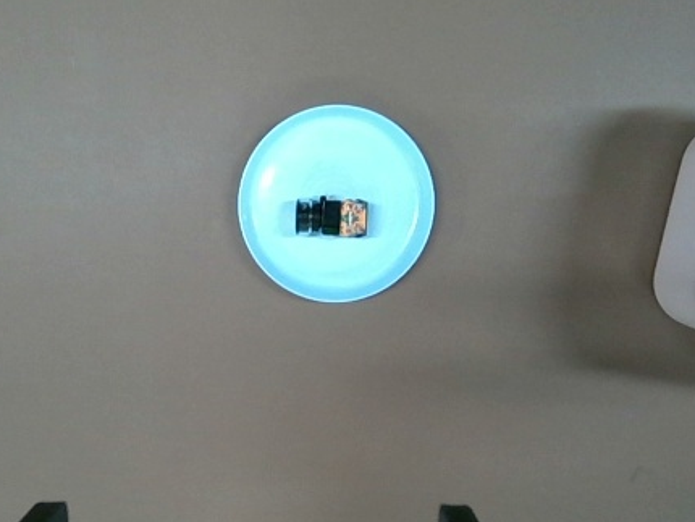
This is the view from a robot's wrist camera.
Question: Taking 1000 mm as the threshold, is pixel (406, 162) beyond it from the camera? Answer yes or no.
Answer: No

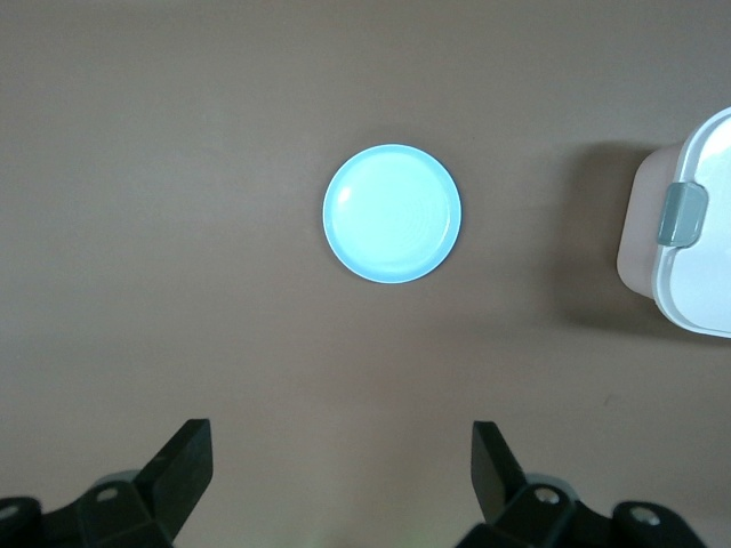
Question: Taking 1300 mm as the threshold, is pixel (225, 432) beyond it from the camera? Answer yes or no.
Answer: No

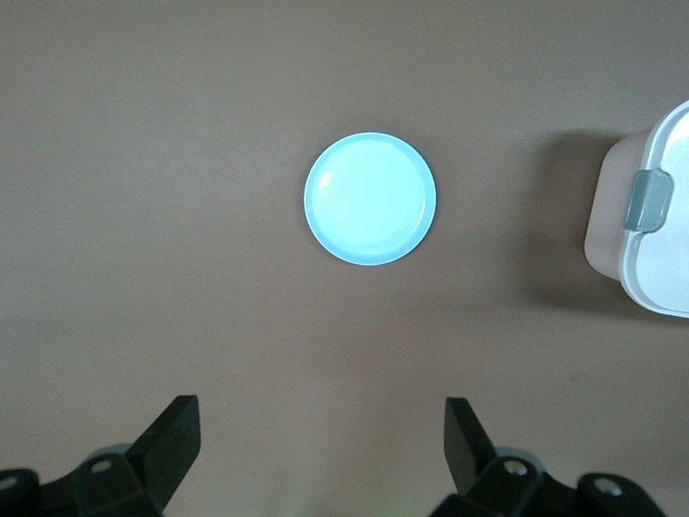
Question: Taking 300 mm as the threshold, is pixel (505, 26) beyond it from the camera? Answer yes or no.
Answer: Yes

